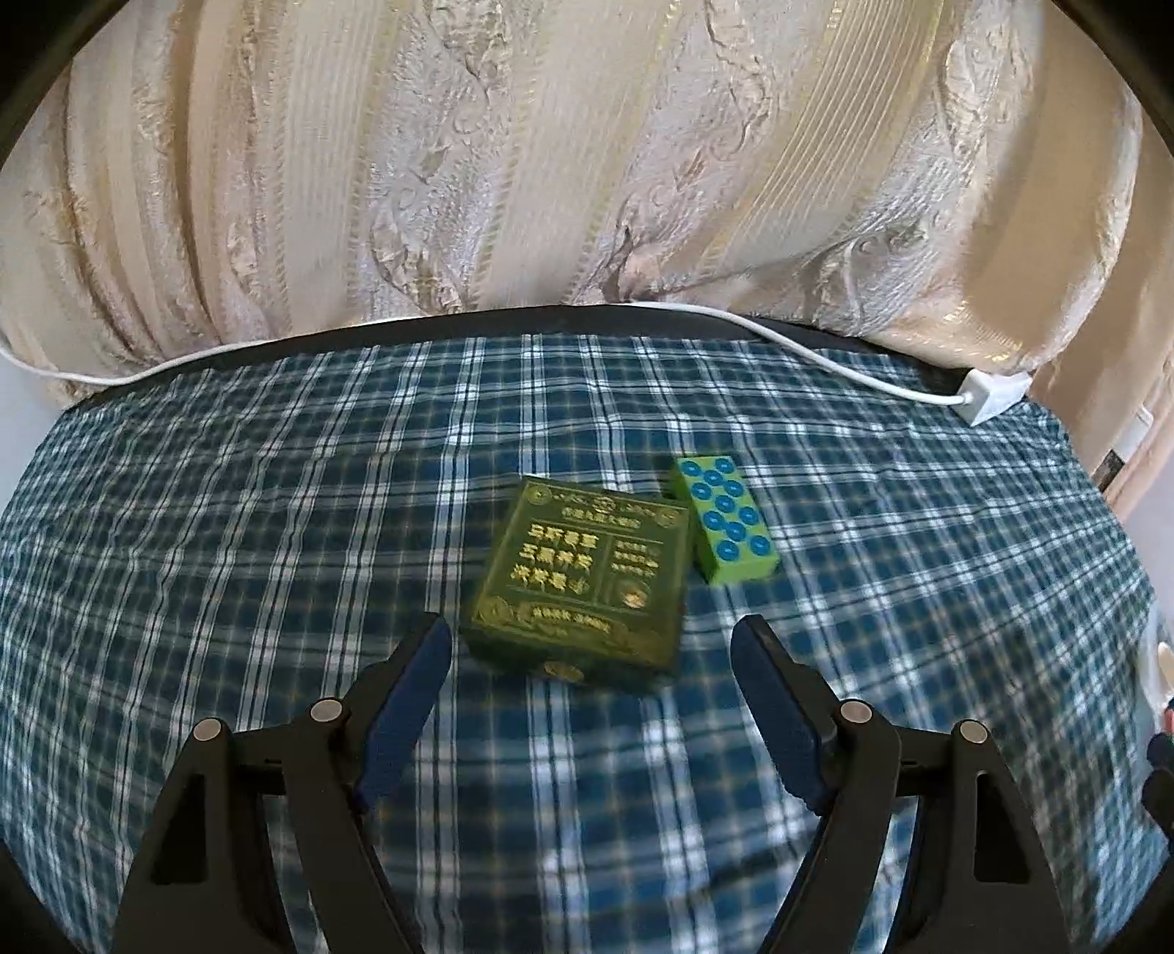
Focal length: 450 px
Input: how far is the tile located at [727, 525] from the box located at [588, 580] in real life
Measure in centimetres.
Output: ~7.2cm
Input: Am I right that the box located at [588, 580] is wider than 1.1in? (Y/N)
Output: Y
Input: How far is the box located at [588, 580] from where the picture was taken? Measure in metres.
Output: ~0.138m
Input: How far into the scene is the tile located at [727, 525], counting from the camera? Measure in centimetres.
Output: ~18.0cm
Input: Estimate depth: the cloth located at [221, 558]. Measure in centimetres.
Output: ~16.1cm
